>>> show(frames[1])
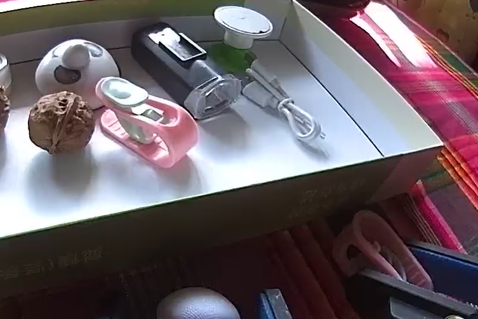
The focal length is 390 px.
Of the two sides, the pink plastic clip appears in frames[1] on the left.
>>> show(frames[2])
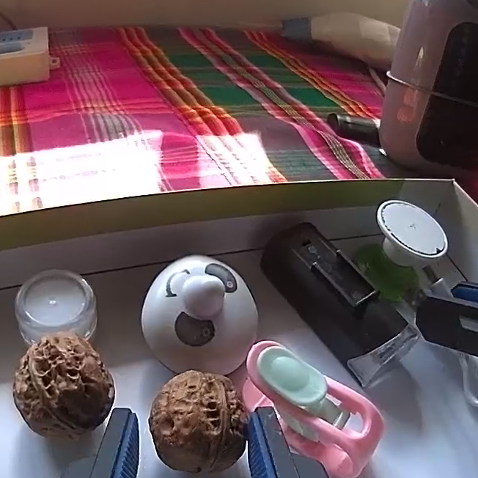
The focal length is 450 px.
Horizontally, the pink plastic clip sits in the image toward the right.
